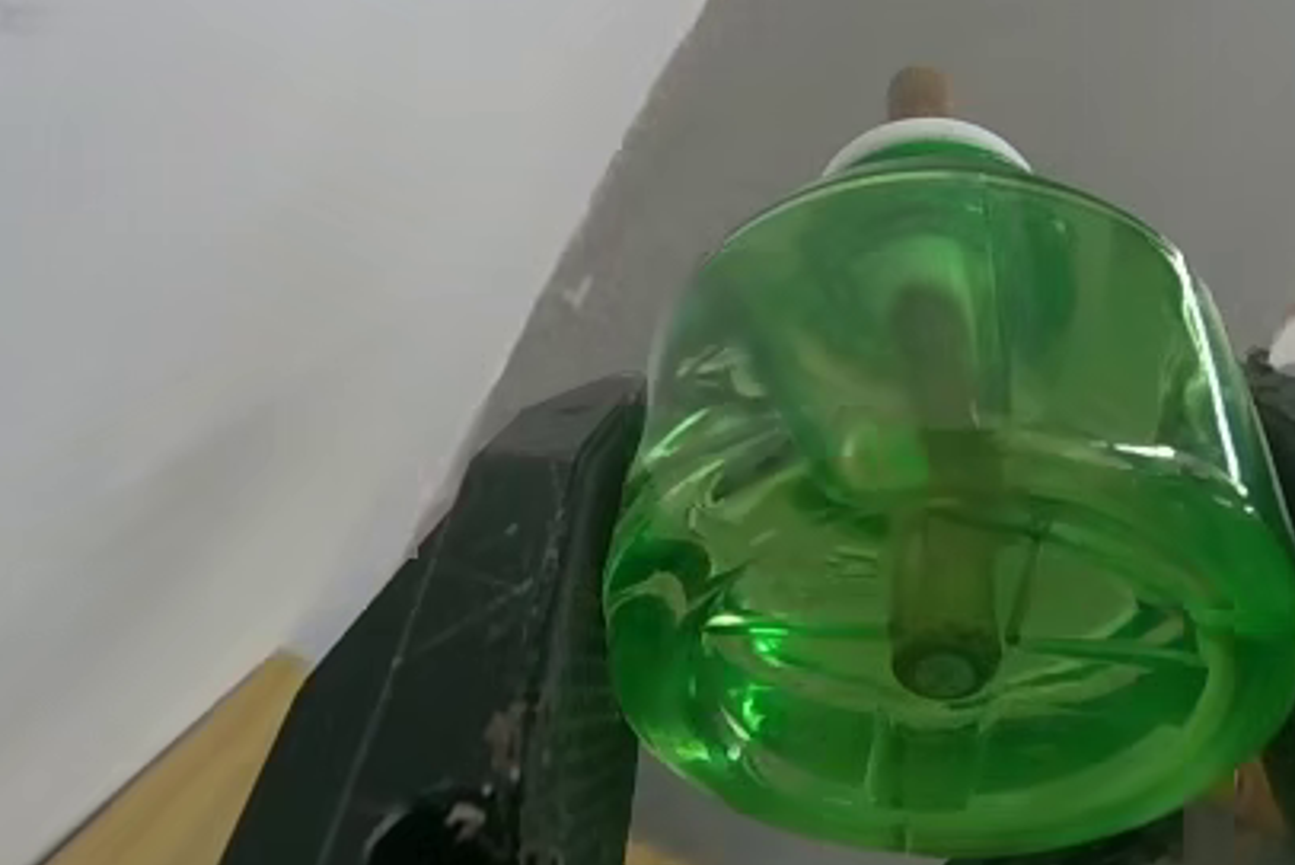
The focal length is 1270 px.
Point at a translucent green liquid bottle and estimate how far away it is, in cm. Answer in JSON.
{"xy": [958, 592], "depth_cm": 7.5}
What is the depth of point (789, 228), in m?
0.091
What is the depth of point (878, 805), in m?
0.083
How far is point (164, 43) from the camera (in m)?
0.232
